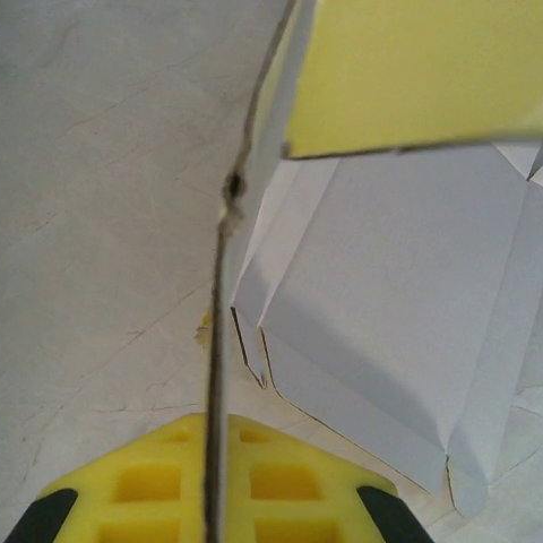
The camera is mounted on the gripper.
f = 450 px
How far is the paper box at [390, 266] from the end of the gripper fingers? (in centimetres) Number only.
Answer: 20.4
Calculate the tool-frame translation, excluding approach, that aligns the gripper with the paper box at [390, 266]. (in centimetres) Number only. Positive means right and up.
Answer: 10.6, -3.9
